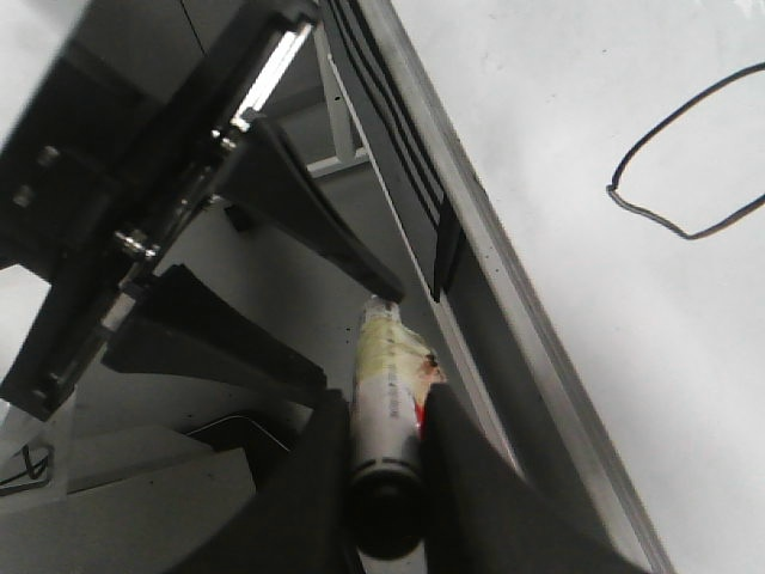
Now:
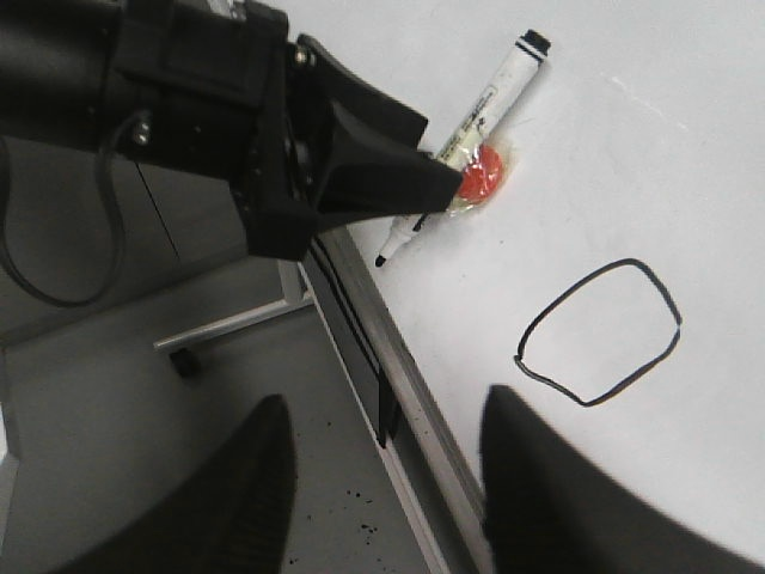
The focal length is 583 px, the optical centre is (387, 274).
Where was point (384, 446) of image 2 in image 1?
[438, 301]
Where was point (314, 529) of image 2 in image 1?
hidden
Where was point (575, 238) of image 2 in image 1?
[701, 40]
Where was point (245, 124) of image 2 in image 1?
moved
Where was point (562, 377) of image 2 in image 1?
[663, 207]
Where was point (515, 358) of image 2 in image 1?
[609, 188]
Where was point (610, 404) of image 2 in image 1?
[720, 237]
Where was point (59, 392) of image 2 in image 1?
hidden
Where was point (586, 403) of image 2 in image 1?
[690, 236]
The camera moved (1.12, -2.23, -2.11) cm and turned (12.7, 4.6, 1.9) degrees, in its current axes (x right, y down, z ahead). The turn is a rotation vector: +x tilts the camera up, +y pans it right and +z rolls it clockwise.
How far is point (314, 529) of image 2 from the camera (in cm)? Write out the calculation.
In image 1: hidden, so can't triangulate
Depth ≈ 110.7 cm
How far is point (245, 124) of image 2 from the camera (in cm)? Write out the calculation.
In image 1: it moved, so can't triangulate
Depth ≈ 20.4 cm
